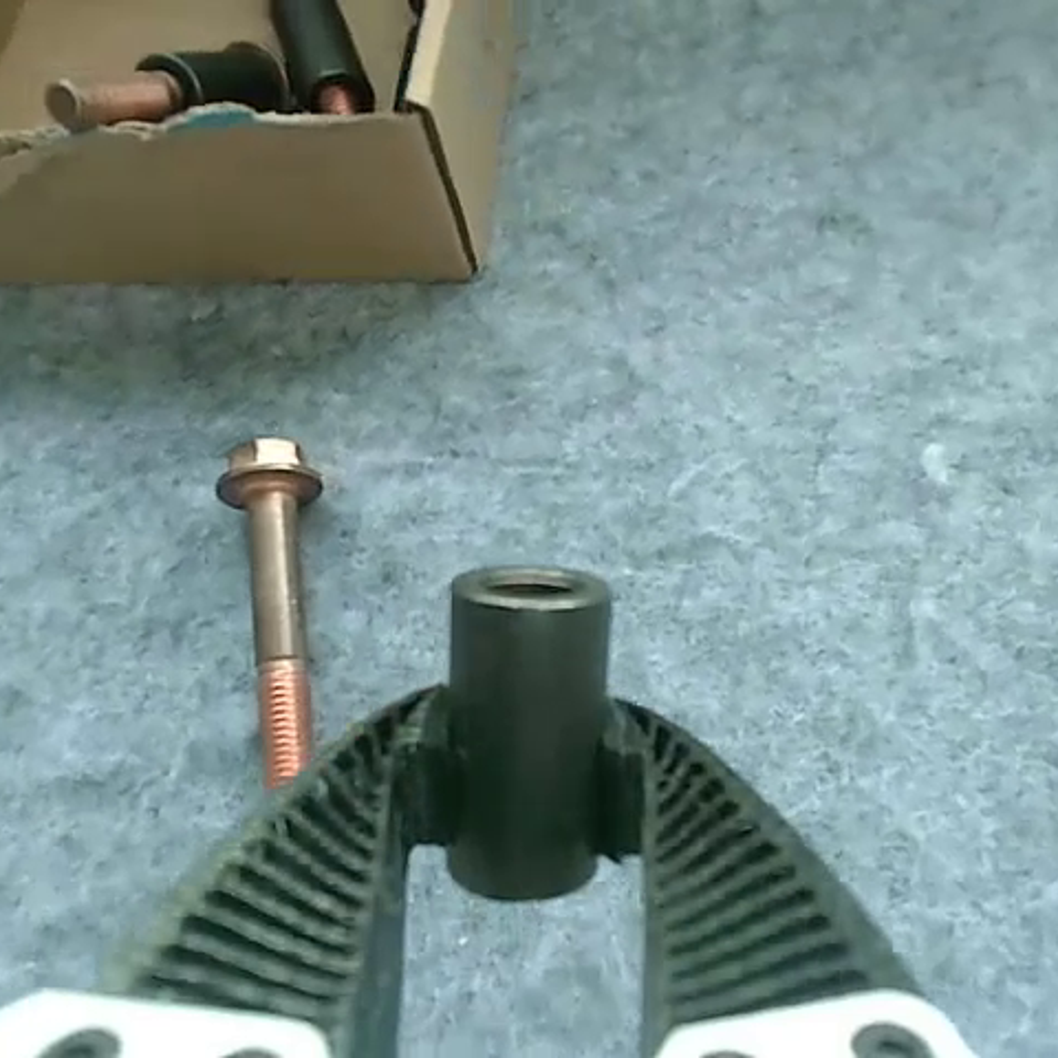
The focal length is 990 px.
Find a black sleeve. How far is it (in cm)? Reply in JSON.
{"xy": [525, 717], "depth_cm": 10.6}
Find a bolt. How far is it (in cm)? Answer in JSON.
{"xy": [272, 605], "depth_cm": 19.0}
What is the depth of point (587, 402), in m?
0.210
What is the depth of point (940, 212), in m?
0.219
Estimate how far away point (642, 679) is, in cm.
18.4
